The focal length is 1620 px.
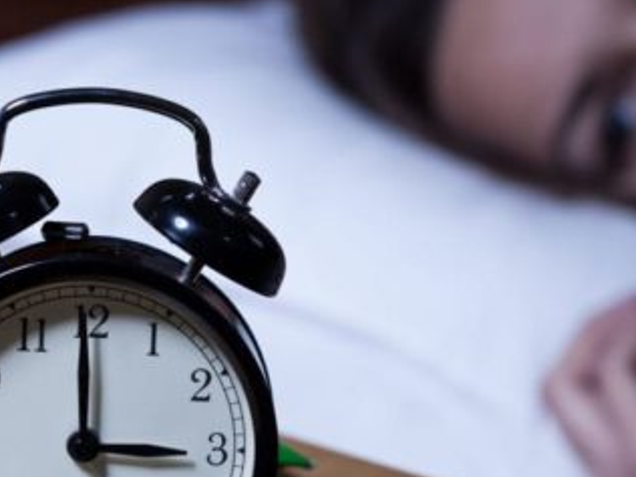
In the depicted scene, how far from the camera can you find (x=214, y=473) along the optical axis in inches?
23.1

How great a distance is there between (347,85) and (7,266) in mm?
1101

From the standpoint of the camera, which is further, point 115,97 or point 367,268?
point 367,268

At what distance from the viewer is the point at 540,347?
1273mm

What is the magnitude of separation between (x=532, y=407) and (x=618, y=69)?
480 millimetres

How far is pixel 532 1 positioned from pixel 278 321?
481 millimetres

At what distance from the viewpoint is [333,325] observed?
4.23 ft

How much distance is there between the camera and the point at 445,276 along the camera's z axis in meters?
1.29

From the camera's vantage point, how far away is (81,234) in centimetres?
58

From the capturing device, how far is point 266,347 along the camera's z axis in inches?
51.2

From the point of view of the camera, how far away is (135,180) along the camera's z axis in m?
1.33

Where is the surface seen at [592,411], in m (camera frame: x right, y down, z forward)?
(0.21, 0.13, 1.23)

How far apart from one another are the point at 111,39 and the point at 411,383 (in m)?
0.45

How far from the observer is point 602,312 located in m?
1.30

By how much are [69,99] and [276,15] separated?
118 centimetres

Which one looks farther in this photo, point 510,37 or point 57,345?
point 510,37

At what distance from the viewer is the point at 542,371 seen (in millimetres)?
1269

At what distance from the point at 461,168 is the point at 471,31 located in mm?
239

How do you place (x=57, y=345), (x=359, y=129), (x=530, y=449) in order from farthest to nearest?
1. (x=359, y=129)
2. (x=530, y=449)
3. (x=57, y=345)

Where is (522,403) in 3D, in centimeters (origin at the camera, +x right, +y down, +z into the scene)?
(16, 13, 124)

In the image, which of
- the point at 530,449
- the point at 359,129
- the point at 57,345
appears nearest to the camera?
the point at 57,345

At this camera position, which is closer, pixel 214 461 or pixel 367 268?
pixel 214 461

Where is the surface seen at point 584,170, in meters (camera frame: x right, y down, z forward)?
(0.27, -0.07, 1.61)
